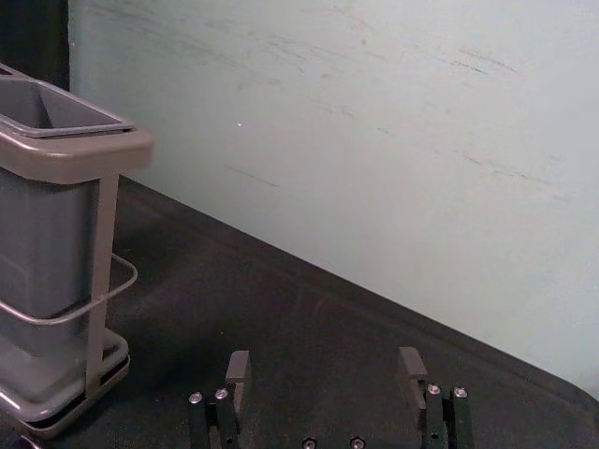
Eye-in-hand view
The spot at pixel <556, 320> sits 67 cm from the camera.
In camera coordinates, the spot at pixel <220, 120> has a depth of 73 cm.
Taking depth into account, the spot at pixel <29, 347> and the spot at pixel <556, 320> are 78 cm apart.
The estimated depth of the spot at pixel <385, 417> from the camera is 27 cm.
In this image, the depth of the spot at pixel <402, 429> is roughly 27 cm.
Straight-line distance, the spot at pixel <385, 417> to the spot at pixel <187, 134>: 66 cm.
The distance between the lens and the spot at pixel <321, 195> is 72 cm.
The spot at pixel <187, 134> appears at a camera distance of 76 cm.
